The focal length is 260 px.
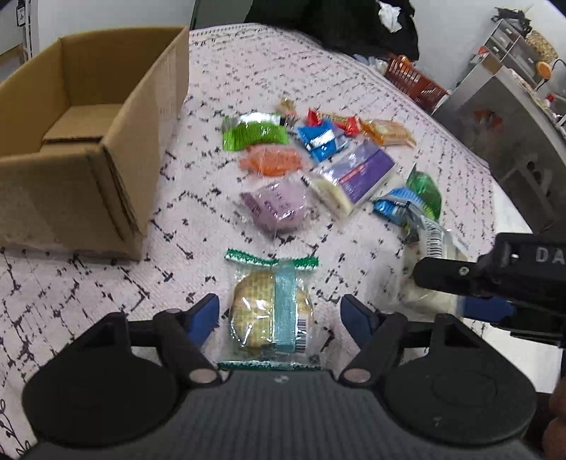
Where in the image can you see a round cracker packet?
(270, 311)

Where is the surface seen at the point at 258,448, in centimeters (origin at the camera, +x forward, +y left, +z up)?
(3.7, 0.4, -4.0)

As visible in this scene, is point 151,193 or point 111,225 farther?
point 151,193

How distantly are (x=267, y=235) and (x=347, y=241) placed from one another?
0.07 m

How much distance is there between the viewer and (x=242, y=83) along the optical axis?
306mm

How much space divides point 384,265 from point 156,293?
17.4 cm

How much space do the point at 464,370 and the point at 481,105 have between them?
0.96m

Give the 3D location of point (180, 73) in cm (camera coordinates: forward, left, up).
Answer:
(18.3, 8.6, 14.0)

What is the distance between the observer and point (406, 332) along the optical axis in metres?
0.08

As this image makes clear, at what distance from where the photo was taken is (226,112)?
26.4cm

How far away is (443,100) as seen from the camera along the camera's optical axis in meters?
0.55

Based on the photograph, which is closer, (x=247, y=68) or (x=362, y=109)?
(x=247, y=68)

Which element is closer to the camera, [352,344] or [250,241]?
[352,344]

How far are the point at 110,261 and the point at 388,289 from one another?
208 millimetres

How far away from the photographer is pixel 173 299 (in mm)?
150

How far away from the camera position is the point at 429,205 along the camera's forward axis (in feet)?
0.80

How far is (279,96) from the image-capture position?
0.32 metres

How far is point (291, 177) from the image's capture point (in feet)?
0.78
